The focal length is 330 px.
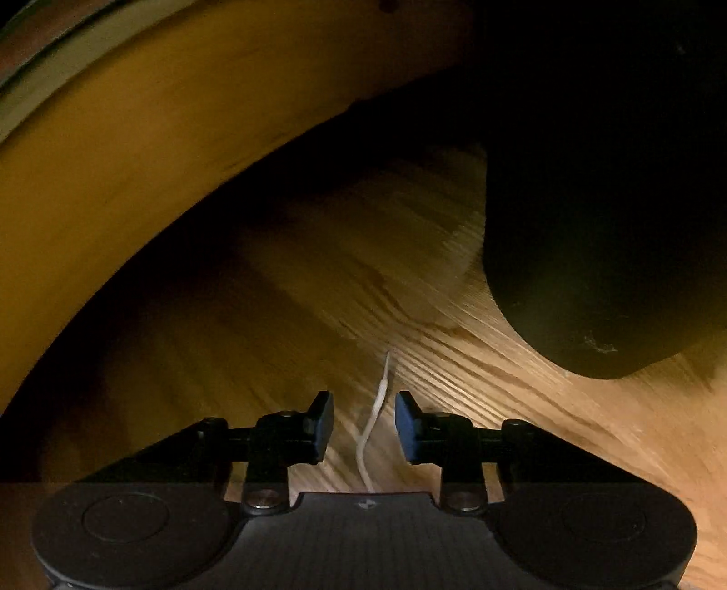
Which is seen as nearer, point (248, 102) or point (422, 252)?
point (248, 102)

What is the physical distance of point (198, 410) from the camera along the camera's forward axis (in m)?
0.208

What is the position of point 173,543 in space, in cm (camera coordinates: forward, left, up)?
(3.8, 3.0, -3.5)

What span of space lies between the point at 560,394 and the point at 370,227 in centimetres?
20.4

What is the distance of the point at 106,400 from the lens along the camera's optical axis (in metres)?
0.212

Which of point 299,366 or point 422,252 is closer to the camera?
point 299,366

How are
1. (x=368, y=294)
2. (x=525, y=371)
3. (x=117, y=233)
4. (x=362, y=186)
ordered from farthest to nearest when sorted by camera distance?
(x=362, y=186)
(x=368, y=294)
(x=525, y=371)
(x=117, y=233)

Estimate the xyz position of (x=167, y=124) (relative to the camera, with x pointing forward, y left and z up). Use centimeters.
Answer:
(14.3, 11.0, 11.2)

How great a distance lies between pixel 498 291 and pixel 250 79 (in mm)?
223

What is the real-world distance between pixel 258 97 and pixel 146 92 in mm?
80

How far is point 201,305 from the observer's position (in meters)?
0.254

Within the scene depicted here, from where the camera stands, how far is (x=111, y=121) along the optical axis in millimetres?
114

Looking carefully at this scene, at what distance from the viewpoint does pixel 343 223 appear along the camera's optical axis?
0.290 meters

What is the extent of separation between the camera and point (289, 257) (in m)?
0.274

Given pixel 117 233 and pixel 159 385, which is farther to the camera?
pixel 159 385

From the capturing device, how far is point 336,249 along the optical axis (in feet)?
0.901

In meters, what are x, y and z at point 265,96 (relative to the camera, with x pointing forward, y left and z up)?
(0.181, 0.064, 0.150)

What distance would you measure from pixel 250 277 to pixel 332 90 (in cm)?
16.8

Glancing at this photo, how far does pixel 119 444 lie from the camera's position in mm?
193

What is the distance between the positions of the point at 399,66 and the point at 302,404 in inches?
12.03

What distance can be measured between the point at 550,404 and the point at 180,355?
26.9 centimetres

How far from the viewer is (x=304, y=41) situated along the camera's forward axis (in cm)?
16.8

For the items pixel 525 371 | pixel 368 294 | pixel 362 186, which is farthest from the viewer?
pixel 362 186
